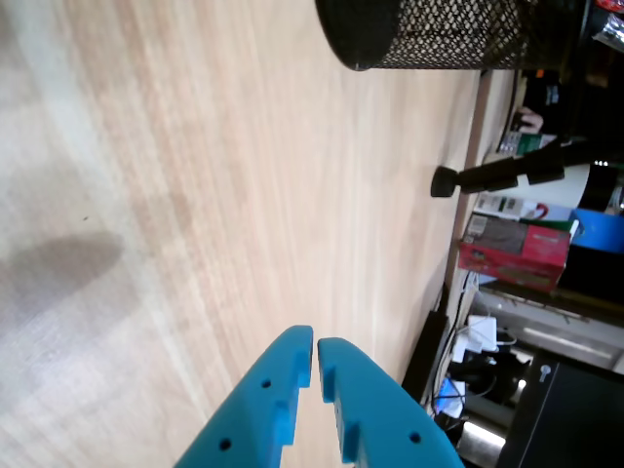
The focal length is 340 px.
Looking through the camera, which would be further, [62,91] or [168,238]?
[168,238]

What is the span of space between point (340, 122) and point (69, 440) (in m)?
0.214

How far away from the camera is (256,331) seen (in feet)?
0.670

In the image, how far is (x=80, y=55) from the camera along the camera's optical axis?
0.097 meters

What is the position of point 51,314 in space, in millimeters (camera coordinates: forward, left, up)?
(111, 76, -19)

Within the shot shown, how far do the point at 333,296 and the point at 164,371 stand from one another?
15.8 cm

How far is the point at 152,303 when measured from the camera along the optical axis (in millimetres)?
140

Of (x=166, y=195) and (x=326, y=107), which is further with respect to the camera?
(x=326, y=107)

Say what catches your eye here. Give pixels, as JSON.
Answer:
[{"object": "mesh cup", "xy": [430, 34]}]

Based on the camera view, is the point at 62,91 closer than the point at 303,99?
Yes

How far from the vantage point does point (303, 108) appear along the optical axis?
18.4 centimetres

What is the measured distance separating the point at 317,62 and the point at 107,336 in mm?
167

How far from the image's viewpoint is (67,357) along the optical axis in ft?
0.389

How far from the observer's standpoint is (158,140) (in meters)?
0.122

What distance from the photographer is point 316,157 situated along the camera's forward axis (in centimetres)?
20.5

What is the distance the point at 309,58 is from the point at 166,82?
0.089m

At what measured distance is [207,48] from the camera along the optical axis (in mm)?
128

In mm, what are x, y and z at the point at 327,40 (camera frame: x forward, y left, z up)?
(185, -23, 117)
